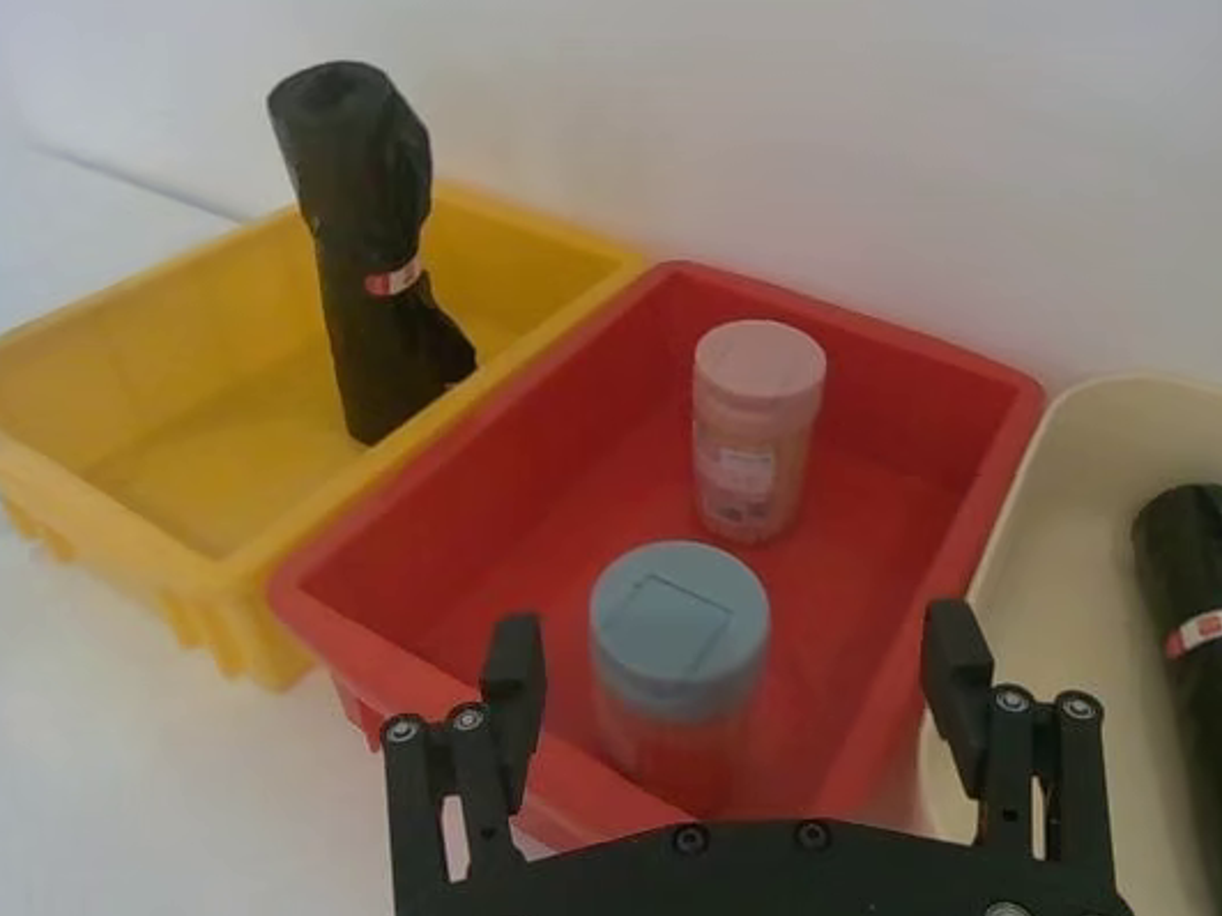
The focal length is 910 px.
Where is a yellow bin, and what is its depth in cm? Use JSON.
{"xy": [141, 380], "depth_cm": 40.2}
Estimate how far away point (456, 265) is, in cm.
47.7
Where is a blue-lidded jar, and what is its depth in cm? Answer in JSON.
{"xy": [677, 622], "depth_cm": 24.5}
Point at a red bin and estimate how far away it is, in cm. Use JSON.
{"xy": [532, 509], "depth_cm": 37.3}
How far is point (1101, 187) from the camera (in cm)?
34.0
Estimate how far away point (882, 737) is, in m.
0.236
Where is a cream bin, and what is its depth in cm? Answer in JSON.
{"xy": [1085, 574], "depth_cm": 37.4}
